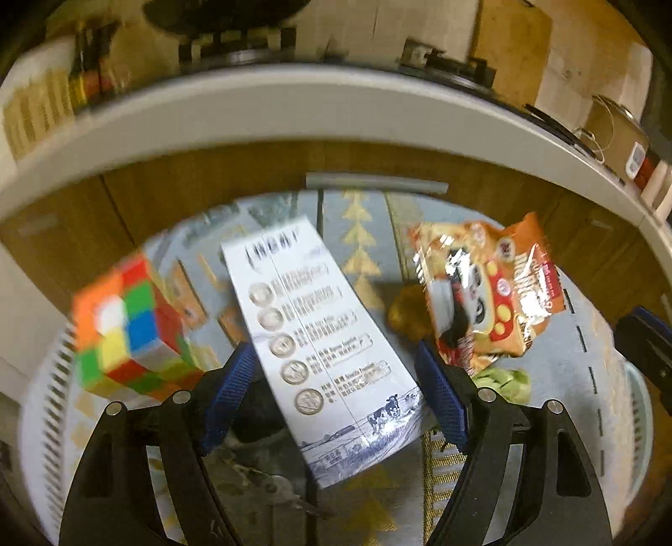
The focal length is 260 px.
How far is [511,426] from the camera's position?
0.053 m

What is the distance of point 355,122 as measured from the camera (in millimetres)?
175

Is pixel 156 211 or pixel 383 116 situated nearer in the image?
pixel 383 116

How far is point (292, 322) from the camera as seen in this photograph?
113 mm

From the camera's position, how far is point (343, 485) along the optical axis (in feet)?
0.325

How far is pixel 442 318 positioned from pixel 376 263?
0.074 m

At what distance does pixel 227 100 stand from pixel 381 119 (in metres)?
0.120

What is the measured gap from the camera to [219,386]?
7.7cm

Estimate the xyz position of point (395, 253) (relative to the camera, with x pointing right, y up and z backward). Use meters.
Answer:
(0.044, 0.018, -0.189)

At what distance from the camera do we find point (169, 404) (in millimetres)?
63

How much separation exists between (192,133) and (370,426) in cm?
22.6

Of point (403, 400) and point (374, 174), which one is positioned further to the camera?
point (374, 174)

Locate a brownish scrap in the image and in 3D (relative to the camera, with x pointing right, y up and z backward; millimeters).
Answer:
[405, 313], at (40, -20, -143)

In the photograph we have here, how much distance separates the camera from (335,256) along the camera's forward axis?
0.184 m

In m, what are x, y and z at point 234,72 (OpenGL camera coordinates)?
(-0.095, 0.192, -0.170)

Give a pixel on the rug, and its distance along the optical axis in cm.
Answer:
[361,235], 19.8 cm

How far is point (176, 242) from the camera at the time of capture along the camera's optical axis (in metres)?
0.183

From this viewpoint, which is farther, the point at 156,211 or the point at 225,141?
the point at 156,211

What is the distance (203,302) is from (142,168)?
0.158 m
